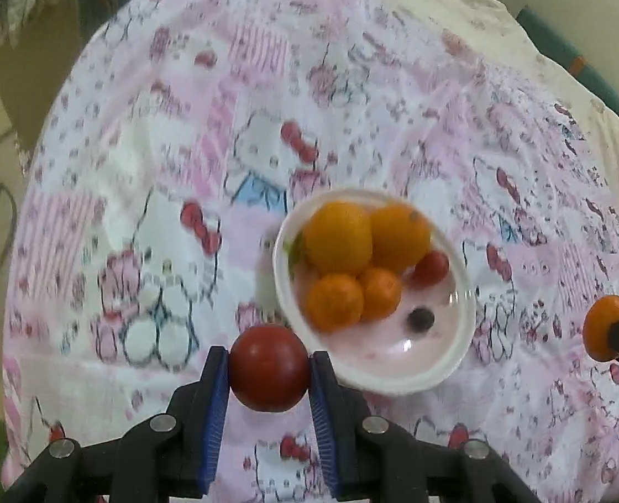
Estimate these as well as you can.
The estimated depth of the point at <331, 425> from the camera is 7.8 cm.
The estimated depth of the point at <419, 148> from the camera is 40.1 cm.
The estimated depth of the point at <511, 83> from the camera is 66.9 cm.
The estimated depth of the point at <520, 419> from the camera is 26.3 cm.
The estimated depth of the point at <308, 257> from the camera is 27.6 cm.
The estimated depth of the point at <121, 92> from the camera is 29.7 cm.
